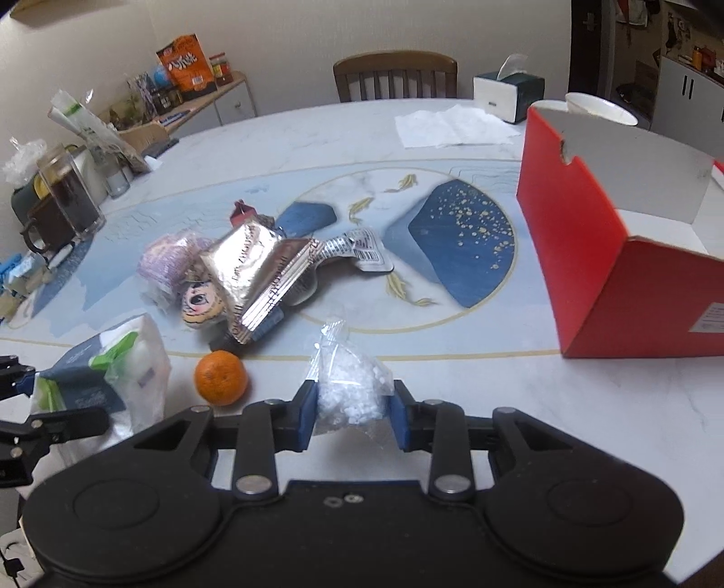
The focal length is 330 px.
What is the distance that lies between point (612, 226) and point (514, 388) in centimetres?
11.8

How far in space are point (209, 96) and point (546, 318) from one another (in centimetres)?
117.9

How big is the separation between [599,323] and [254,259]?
239 millimetres

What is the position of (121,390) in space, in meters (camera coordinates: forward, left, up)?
(0.143, 0.122, -0.043)

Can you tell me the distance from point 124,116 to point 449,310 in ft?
3.620

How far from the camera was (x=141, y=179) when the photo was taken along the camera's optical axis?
0.556 metres

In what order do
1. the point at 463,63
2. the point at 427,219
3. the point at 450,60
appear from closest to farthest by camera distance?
the point at 427,219 < the point at 450,60 < the point at 463,63

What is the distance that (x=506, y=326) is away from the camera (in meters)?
0.228

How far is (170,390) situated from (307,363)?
0.114 m

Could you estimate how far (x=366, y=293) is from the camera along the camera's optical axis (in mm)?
266

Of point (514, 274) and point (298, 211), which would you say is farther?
point (298, 211)

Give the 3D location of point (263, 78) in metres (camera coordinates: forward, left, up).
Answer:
(1.064, 0.359, 0.908)

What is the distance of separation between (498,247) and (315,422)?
9.15 inches

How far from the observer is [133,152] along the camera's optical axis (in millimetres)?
530

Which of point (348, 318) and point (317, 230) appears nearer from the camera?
point (348, 318)

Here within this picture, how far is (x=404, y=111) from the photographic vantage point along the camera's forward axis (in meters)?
0.534

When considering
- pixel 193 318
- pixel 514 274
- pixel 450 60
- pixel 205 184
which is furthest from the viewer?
pixel 450 60

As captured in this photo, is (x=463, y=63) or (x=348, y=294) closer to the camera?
(x=348, y=294)

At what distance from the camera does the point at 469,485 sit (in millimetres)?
54

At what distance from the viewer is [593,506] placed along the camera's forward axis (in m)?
0.041

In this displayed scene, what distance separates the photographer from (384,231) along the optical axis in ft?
1.028

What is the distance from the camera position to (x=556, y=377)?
0.641 ft

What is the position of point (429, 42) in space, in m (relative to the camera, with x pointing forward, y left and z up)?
(0.914, -0.269, 0.961)
